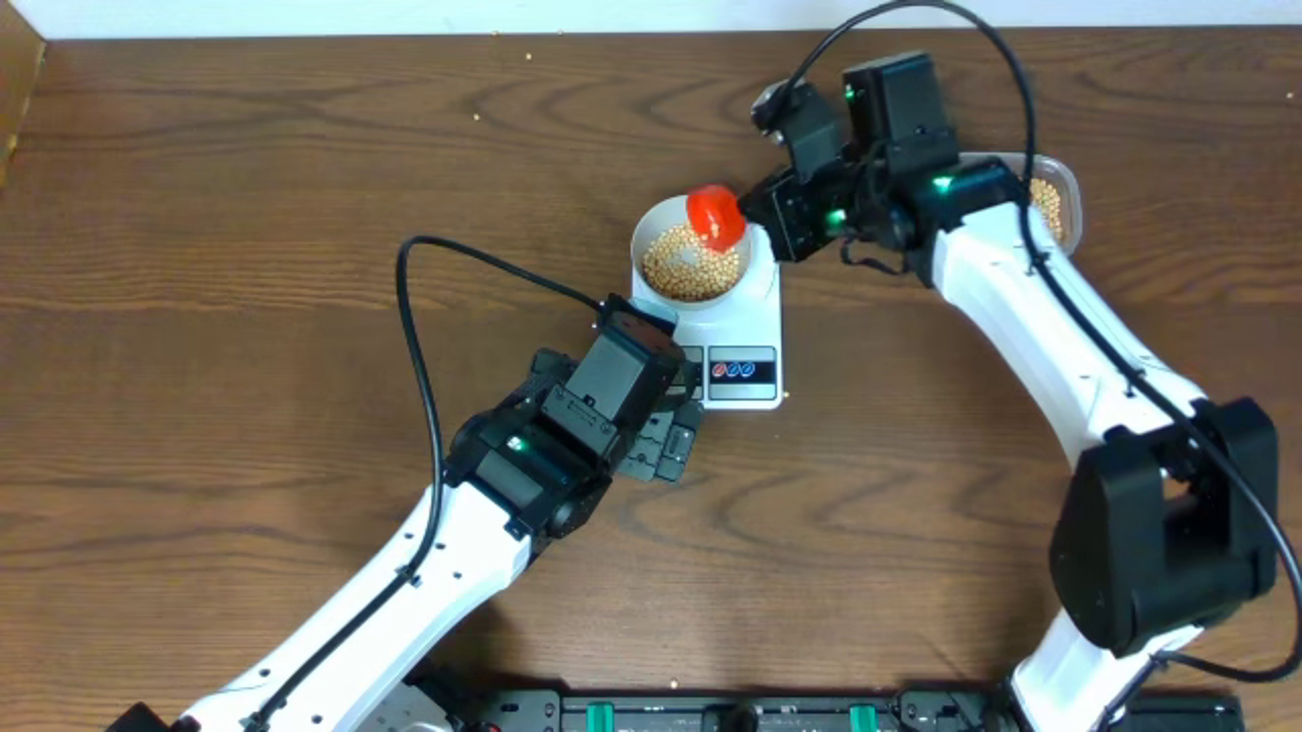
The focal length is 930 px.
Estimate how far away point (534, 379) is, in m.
0.72
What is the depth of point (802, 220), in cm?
73.9
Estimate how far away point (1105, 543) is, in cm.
45.6
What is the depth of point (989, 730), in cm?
72.5
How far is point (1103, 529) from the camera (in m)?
0.45
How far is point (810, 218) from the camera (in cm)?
73.5
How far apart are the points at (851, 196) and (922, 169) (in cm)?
7.4
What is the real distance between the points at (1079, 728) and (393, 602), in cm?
47.9
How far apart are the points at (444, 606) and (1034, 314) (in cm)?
35.7
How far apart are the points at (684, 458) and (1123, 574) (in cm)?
33.2
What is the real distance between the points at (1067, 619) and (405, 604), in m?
0.40
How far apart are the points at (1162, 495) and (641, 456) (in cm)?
35.8
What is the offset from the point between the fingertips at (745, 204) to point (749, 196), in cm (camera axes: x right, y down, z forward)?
0.2, -0.4, -1.9
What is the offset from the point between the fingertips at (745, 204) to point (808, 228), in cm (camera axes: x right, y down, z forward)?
4.2, 3.5, -8.8
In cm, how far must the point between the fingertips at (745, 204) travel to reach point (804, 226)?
10.4
